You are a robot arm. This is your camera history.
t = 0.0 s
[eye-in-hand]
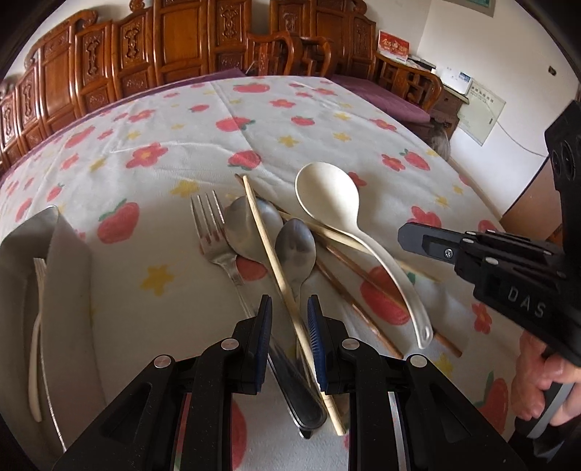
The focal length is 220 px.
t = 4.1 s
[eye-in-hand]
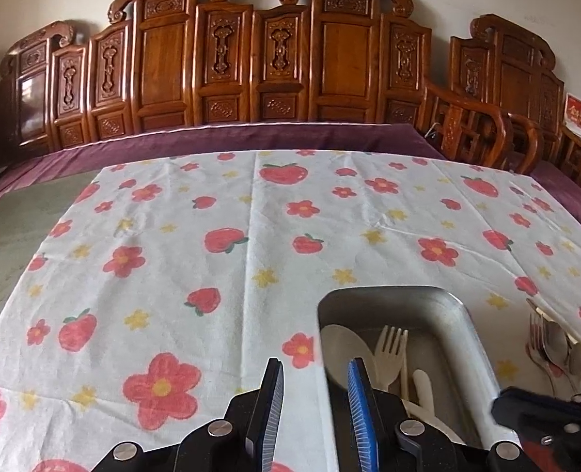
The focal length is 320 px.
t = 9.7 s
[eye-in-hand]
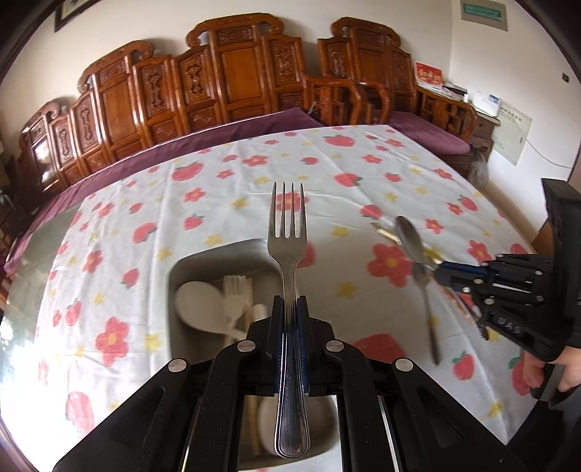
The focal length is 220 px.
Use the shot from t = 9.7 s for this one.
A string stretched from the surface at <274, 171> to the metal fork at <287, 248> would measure 12.7 inches.
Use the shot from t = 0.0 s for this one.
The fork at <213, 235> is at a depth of 6.4 inches.
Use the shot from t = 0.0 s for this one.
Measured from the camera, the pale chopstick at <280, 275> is 5.4 inches away.
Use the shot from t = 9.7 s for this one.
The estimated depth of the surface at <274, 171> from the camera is 16.9 inches.
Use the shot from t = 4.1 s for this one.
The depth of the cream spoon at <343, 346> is 8.9 inches.
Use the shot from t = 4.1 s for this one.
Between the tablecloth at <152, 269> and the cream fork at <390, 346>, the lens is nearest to the cream fork.
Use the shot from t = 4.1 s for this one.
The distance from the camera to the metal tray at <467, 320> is 8.5 inches.
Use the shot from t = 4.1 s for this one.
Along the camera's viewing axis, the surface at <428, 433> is 2.6 inches out.
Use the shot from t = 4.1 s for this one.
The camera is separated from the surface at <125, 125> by 45.2 inches.
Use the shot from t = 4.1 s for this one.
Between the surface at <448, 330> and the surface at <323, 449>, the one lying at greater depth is the surface at <448, 330>.
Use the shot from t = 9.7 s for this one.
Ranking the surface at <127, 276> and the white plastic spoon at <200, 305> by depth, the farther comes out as the surface at <127, 276>.
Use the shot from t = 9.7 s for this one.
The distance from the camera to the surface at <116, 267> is 11.2 inches.
